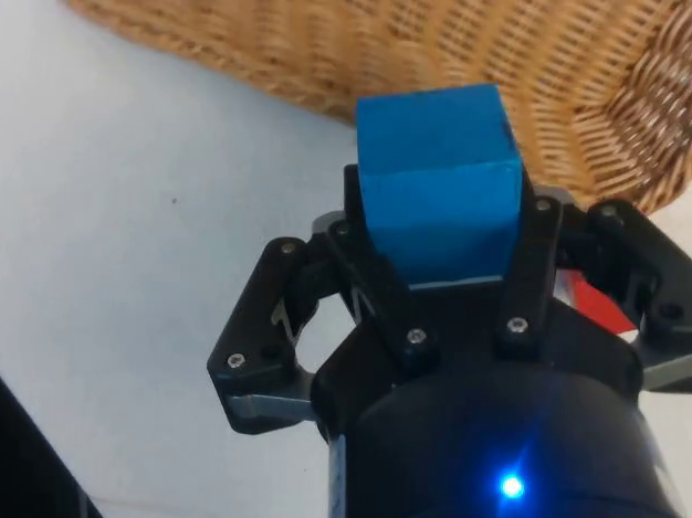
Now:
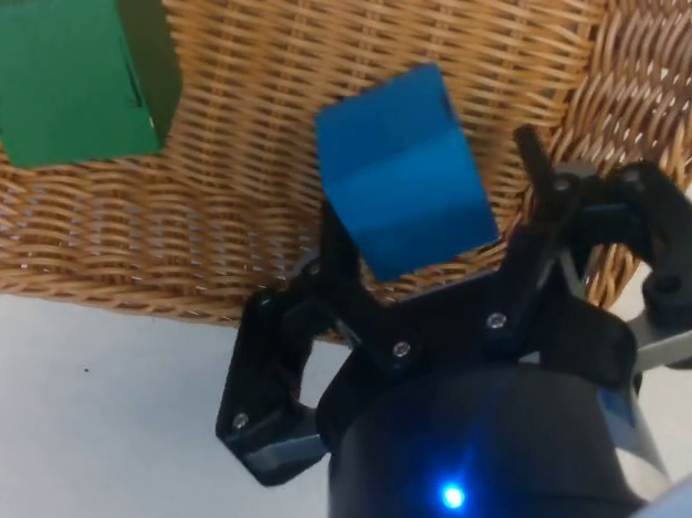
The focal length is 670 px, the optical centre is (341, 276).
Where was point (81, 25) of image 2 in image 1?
out of view
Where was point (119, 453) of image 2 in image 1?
[176, 300]
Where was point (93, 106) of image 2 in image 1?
out of view
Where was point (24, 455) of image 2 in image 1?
[83, 288]
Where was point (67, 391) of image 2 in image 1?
[147, 222]
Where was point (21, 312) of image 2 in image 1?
[130, 125]
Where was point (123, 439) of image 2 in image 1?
[184, 284]
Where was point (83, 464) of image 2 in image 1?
[137, 307]
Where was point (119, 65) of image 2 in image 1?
out of view
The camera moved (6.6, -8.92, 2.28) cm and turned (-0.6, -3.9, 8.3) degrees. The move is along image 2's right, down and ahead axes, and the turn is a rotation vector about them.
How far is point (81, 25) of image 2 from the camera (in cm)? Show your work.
In image 1: out of view, so can't triangulate
Estimated depth: about 19.1 cm
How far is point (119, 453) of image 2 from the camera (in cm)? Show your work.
In image 1: (176, 300)
Lens distortion: small
Corrected for the turn = (176, 300) rotated by (0.6, 3.9, -8.3) degrees = (228, 313)
Disparity in y = 313 - 453 = -140 px
Pixels from centre = 313 - 276 = 37 px
Depth = (focal length * move down - pixels from centre * move ahead) / disparity = (670 * (-8.92) - 37 * 2.28) / (-140) = (-5976.4 - 84.36) / (-140) = -6060.76 / (-140) = 43.3 cm
